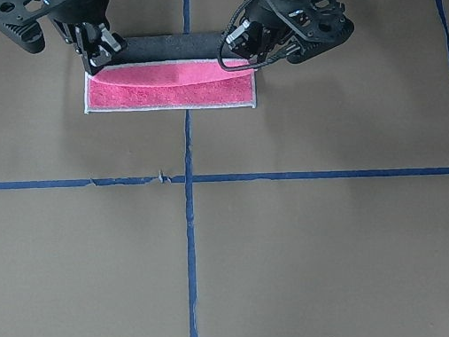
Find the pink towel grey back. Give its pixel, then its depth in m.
(153, 73), 0.871 m
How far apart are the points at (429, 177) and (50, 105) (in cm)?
54.3
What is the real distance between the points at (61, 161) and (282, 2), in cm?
38.1
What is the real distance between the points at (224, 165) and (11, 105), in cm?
31.4
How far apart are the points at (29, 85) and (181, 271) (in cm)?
34.6
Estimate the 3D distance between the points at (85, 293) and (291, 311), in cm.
26.1
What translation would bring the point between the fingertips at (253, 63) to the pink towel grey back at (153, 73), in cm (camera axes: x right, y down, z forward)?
-14.2, 1.3, 1.2
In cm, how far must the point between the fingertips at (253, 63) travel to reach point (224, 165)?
14.8
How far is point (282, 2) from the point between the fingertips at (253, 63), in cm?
19.0
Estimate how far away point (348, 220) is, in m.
0.817
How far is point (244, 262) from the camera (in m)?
0.789
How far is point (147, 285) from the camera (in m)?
0.777
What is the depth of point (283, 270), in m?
0.790
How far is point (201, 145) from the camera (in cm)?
85.1
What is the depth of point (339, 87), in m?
0.900
